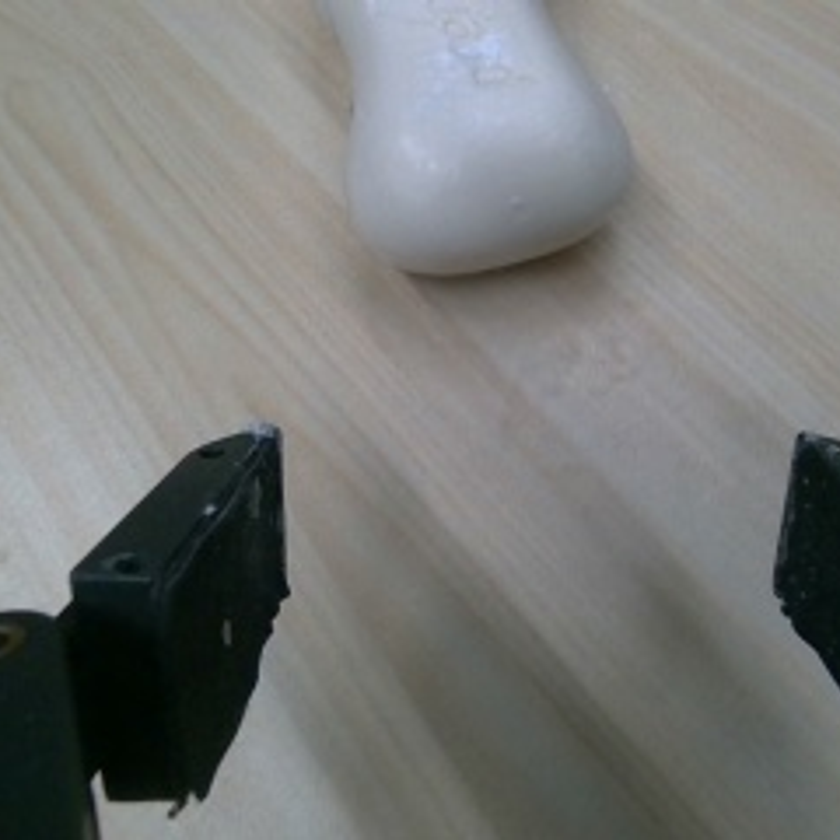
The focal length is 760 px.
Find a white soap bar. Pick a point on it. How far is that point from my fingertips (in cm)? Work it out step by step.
Where the fingertips would meet: pixel (517, 463), depth ≈ 11.2 cm
White soap bar: pixel (491, 159), depth ≈ 12.6 cm
Ahead = object depth - fingertip depth = 12.6 - 11.2 = 1.4 cm
Right of the fingertips ≈ -0.3 cm
Down from the fingertips ≈ -5.0 cm
Straight-line distance = sqrt(ahead^2 + right^2 + down^2) = sqrt(1.4^2 + (-0.3)^2 + (-5.0)^2) = 5.2 cm
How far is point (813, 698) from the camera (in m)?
0.123
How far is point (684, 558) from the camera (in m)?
0.131
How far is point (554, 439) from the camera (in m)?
0.139
